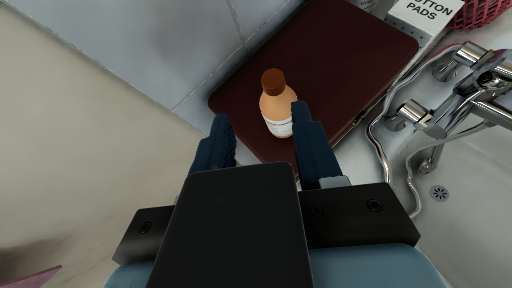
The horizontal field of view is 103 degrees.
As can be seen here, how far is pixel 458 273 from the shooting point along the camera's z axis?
2.130 ft

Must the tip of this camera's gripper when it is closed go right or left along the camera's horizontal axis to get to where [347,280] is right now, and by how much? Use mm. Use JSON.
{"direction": "right", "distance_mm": 18}

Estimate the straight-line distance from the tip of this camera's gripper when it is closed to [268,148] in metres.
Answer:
0.126

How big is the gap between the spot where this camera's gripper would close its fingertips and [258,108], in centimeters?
14.6

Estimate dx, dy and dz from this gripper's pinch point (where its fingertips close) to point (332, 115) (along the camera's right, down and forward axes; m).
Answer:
(0.098, -0.022, 0.117)

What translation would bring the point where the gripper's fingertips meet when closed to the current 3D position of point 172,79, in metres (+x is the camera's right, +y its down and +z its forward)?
(-0.113, -0.067, 0.108)

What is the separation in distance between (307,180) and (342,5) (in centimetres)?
33.7

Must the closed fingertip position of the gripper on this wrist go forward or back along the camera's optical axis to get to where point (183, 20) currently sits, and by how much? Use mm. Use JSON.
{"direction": "forward", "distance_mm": 64}

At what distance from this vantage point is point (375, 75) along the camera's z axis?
27.6 centimetres

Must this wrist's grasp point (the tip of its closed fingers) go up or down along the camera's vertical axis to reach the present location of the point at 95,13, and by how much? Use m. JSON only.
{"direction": "up", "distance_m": 0.090}

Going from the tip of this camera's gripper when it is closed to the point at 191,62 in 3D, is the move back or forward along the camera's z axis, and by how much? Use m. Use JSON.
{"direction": "forward", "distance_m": 0.110}

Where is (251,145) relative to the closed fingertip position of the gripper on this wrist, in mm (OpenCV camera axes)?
(-11, 18, 130)

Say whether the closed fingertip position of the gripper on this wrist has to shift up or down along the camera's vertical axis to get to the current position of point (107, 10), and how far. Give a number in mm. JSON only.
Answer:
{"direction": "up", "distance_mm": 95}

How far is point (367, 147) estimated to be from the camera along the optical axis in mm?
428

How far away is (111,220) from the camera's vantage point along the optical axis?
0.407 meters

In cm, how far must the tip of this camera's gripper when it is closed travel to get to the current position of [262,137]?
13.0

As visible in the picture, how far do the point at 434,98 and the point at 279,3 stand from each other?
14.84 inches

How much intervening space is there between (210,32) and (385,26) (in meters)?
0.245

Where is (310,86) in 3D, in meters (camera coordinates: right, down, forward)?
(0.078, -0.082, 0.291)

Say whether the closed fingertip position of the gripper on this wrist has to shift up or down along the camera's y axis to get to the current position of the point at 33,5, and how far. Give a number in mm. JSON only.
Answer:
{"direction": "up", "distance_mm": 80}
